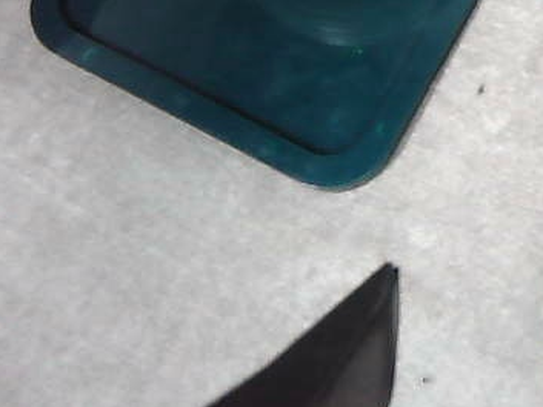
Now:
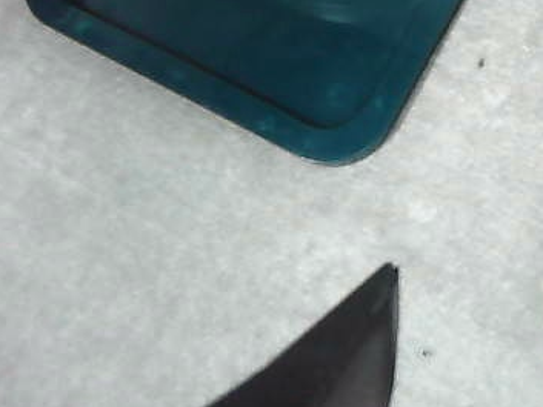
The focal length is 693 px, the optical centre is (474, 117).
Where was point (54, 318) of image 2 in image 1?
[56, 343]
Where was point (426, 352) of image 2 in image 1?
[426, 379]
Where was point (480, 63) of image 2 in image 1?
[480, 90]
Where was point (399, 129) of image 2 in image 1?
[400, 155]
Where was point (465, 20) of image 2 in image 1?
[465, 48]
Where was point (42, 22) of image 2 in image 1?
[48, 49]
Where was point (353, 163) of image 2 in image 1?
[353, 189]
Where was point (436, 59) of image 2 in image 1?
[436, 85]
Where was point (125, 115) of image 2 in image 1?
[129, 141]
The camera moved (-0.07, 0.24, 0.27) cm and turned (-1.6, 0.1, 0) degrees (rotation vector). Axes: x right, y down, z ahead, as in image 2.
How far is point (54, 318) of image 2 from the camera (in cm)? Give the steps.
In image 1: (56, 343)
Lens distortion: small
Corrected for the turn = (56, 343) rotated by (1.6, -0.1, 0) degrees = (58, 322)
Parallax in x = 58 - 54 = 4 px, too small to triangulate
Depth by eye ≈ 25.4 cm
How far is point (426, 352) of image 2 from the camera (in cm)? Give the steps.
In image 1: (426, 379)
Lens distortion: small
Corrected for the turn = (426, 379) rotated by (1.6, -0.1, 0) degrees = (425, 357)
Parallax in y = 357 - 352 = 5 px, too small to triangulate
Depth by eye ≈ 24.3 cm
